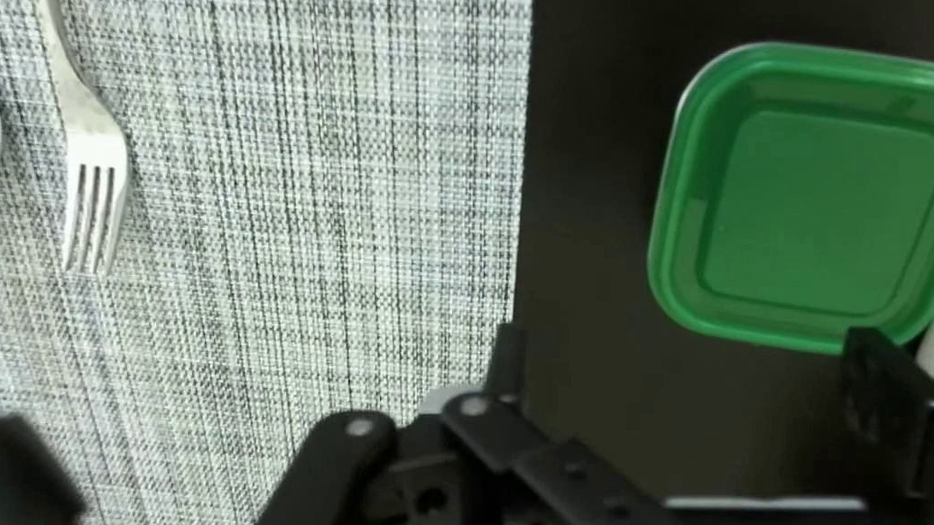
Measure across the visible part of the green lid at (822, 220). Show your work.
Physical size ≈ 9.5 cm
Endpoints: (802, 351), (850, 50)
Size in the image = √((850 - 802)² + (351 - 50)²) = 305 px
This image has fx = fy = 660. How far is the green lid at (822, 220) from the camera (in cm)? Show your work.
Distance = focal length × physical size / size in the image = 660 × 9.5 / 305 = 20.6 cm
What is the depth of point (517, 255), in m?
0.243
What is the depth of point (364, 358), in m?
0.268
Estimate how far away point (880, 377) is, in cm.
14.3
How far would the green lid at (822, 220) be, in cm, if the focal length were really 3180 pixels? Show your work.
Distance = focal length × physical size / size in the image = 3180 × 9.5 / 305 = 99.0 cm
